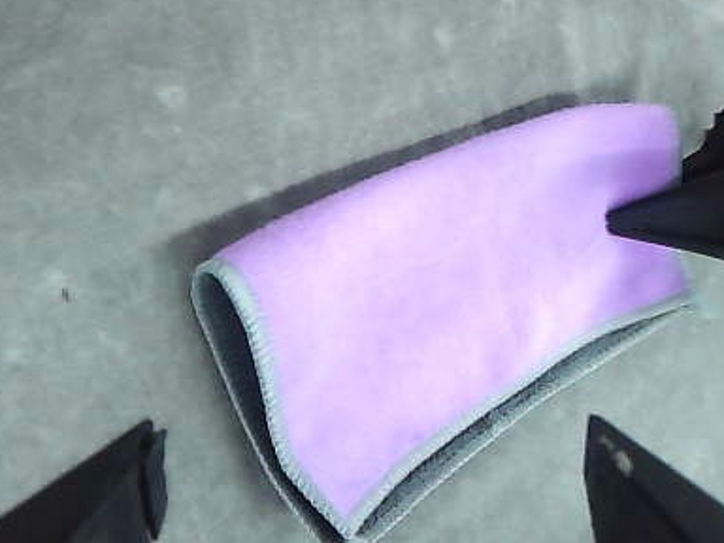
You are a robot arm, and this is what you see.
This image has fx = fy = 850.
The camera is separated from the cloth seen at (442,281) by 326 mm.
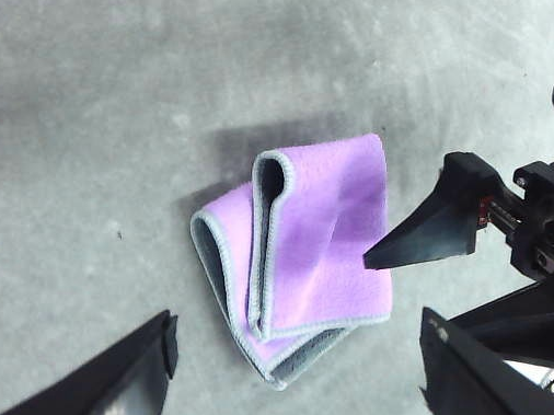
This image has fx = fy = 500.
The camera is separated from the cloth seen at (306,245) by 295 mm.
